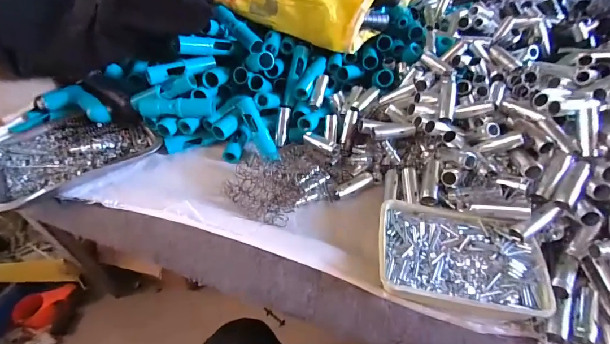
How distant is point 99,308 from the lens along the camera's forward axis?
1.025 metres

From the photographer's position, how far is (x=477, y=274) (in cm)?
43.0

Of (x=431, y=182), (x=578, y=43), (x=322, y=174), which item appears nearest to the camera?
(x=431, y=182)

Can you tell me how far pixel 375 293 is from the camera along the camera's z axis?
0.425 meters

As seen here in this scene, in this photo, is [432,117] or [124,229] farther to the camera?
[432,117]

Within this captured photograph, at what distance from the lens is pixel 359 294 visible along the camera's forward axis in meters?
0.428

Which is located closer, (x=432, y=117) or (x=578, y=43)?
(x=432, y=117)

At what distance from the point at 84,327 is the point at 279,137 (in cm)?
91.3

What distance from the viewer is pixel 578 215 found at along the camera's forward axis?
0.437 m

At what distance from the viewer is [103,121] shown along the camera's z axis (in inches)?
23.60

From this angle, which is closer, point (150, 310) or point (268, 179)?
point (268, 179)

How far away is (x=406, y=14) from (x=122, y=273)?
3.480 ft

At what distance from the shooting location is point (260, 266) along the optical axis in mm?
450

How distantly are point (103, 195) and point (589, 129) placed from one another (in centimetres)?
71.4

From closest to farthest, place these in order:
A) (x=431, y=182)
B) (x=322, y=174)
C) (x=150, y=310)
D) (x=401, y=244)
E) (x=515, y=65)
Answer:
(x=401, y=244) → (x=431, y=182) → (x=322, y=174) → (x=515, y=65) → (x=150, y=310)

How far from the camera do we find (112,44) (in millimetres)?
549

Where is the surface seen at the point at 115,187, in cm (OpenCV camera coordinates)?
(-30.2, 2.5, 53.3)

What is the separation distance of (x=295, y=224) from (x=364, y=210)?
0.109 metres

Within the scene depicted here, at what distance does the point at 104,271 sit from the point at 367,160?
34.67 inches

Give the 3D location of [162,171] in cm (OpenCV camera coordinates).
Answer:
(-23.8, 0.0, 56.0)

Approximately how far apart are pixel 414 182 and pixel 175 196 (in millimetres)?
368

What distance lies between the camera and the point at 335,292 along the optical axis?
434mm

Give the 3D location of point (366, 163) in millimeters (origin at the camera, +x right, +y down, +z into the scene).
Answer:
(105, -15, 572)
